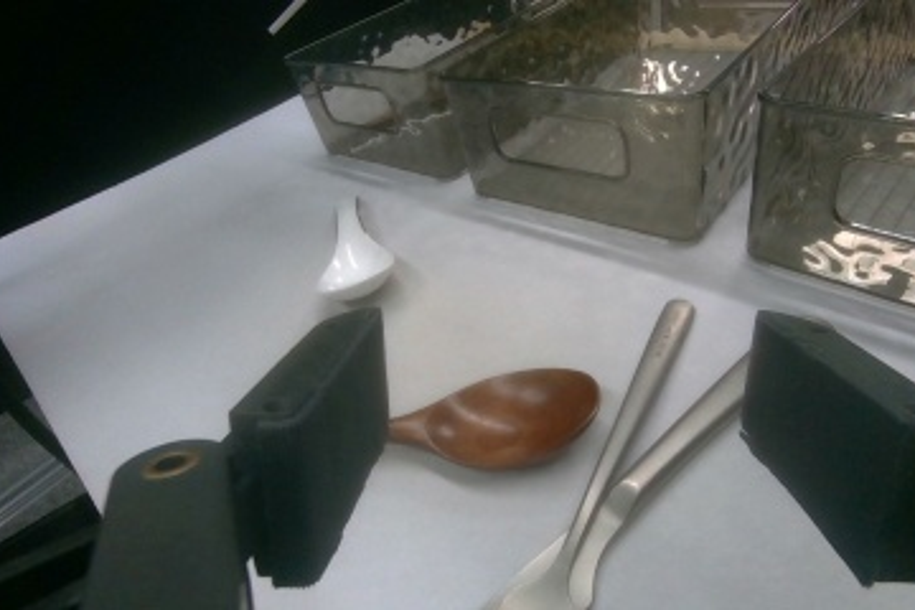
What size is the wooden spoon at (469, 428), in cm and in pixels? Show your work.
Real span ≈ 7.7 cm
Edge pixels: (398, 443), (597, 403)
Span in the image = sqrt((597 - 398)^2 + (443 - 403)^2) = 203 px
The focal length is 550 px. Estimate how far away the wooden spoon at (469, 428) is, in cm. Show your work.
Depth = focal length * real span / span in the image = 550 * 7.7 / 203 = 20.9 cm
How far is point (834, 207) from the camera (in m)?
0.21
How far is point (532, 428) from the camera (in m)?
0.19
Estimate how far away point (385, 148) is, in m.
0.40
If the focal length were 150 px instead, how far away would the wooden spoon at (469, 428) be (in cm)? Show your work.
Depth = focal length * real span / span in the image = 150 * 7.7 / 203 = 5.7 cm
